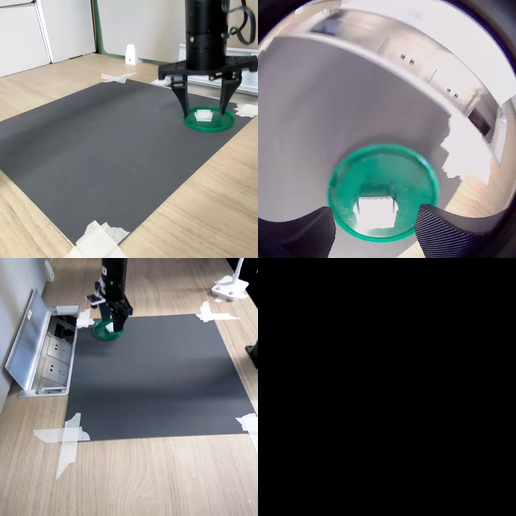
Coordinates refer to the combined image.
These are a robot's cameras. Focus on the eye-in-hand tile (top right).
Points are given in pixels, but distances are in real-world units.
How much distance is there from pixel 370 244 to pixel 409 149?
9.7 centimetres

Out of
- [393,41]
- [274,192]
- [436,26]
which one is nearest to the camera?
[274,192]

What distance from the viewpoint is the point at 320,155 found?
9.9 cm

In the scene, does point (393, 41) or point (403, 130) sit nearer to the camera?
point (403, 130)

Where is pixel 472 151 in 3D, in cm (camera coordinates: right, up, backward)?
(8.3, -2.0, -11.9)

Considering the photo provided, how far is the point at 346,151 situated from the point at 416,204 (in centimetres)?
6.8

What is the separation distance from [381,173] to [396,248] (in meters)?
0.088

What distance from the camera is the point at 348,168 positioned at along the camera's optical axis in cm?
9.9

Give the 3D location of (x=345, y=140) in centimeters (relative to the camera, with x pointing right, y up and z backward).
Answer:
(-2.8, -0.8, -10.3)

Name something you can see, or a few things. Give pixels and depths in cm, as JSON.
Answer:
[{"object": "white terminal", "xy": [375, 211], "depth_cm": 9.0}, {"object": "green lid", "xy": [383, 167], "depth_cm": 10.3}]

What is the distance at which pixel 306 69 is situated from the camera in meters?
0.102

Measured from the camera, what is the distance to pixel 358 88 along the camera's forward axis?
107 millimetres

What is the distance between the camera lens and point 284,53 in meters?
0.100

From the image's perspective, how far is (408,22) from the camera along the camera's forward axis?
5.49 inches

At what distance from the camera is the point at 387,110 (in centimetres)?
10.9

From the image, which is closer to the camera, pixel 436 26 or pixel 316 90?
pixel 316 90

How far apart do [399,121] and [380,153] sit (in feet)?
0.087

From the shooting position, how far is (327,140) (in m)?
0.101
